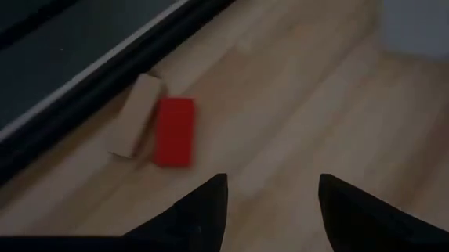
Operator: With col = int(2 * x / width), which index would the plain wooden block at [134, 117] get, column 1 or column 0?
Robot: column 0
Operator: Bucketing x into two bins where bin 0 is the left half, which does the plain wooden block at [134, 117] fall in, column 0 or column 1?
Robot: column 0
